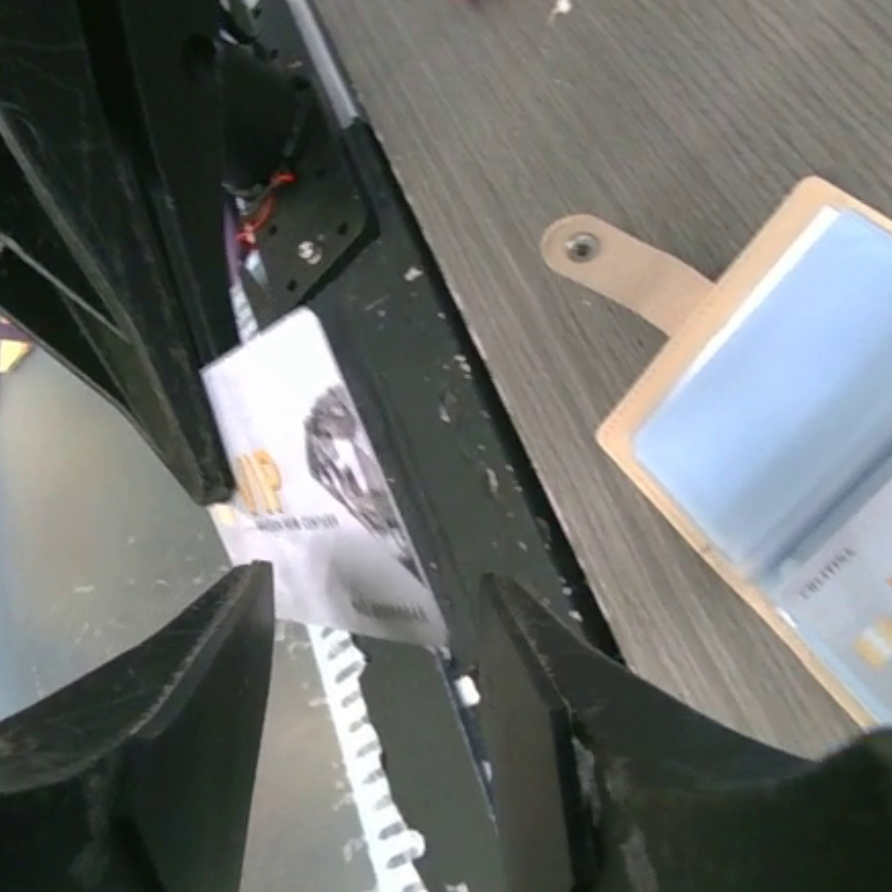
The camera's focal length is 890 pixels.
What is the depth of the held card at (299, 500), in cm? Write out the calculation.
True size ≈ 5.3 cm
Opposite edges: (236, 349), (355, 632)
Size in pixels = sqrt((355 - 236)^2 + (632 - 349)^2) = 307 px
Depth = focal length * true size / size in pixels = 890 * 5.3 / 307 = 15.4 cm
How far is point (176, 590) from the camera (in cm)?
47.8
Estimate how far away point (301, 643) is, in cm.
39.5
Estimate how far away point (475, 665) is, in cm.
32.7
